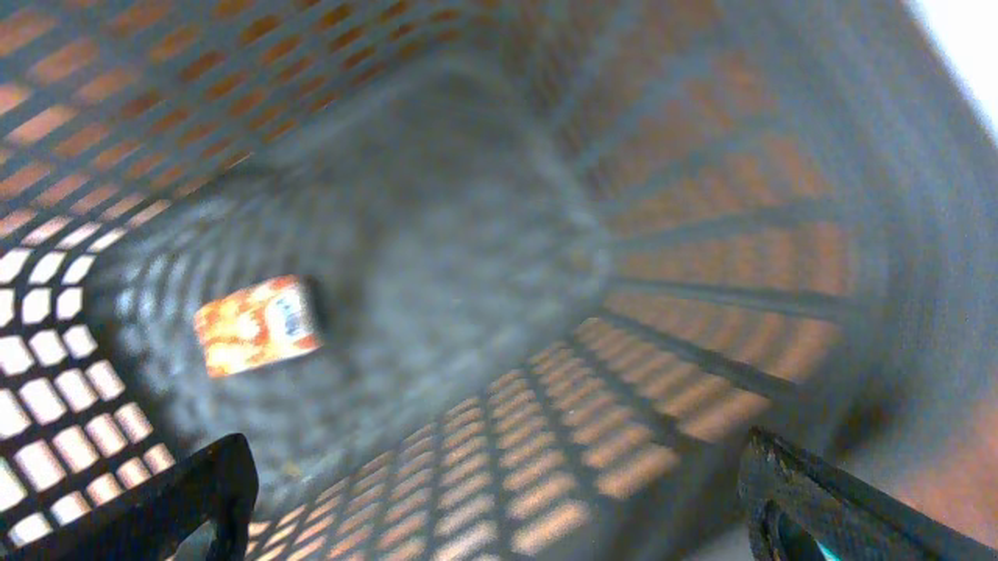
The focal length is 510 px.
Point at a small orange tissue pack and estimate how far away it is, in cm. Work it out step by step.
Pixel: (254, 326)
Edges: (200, 342), (309, 310)
Size in pixels = sqrt((309 - 200)**2 + (342 - 310)**2) = 114 px
True size ~ 8.0 cm
Depth = focal length * true size / size in pixels = 510 * 8.0 / 114 = 35.8 cm
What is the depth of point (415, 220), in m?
0.376
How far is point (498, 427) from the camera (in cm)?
28.3
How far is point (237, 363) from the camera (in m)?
0.349
